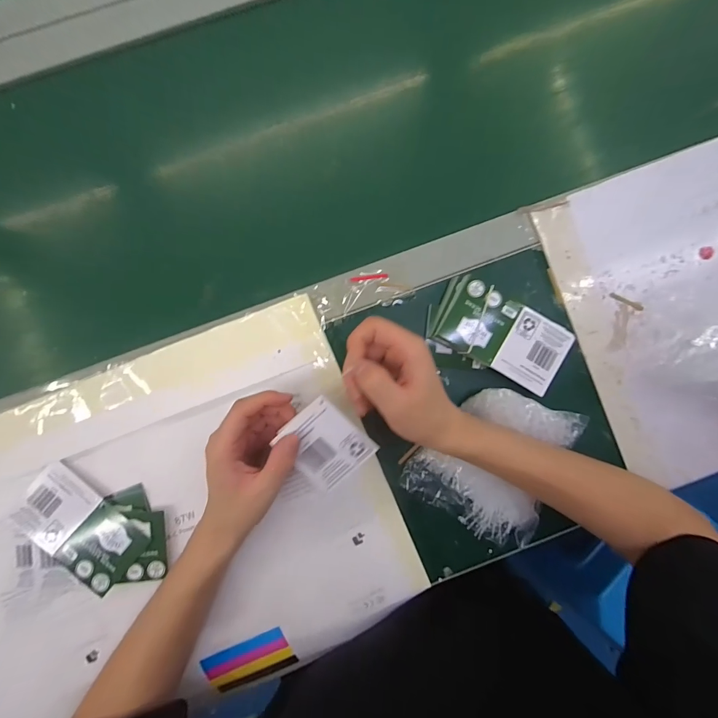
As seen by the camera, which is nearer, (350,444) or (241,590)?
(350,444)

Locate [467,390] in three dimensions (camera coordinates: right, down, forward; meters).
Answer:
(0.115, 0.034, 0.373)

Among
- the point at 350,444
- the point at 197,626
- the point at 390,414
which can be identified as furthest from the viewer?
the point at 197,626

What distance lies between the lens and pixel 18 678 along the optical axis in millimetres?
350

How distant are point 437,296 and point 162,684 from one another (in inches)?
17.64

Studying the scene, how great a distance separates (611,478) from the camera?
0.332m

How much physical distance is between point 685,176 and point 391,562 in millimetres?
524

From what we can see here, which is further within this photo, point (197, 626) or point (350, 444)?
point (197, 626)

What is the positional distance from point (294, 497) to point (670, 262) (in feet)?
1.561

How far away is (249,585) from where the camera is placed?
1.206 feet

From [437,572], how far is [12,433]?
1.493 ft

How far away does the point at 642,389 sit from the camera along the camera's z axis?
37.3 cm

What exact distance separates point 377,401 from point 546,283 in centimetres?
24.0

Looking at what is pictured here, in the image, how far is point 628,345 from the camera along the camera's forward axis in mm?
378

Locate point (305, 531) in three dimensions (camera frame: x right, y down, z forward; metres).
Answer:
(-0.056, 0.180, 0.367)

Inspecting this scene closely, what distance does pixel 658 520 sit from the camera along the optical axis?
310mm

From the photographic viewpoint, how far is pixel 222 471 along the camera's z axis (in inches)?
11.59

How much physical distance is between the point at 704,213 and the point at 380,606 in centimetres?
55.1

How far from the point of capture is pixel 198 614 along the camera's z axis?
330 millimetres

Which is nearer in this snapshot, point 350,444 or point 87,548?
point 350,444

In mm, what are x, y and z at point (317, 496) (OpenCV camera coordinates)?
(-43, 142, 364)

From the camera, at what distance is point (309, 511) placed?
366mm

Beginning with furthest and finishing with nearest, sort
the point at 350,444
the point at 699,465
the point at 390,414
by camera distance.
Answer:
the point at 699,465 → the point at 350,444 → the point at 390,414
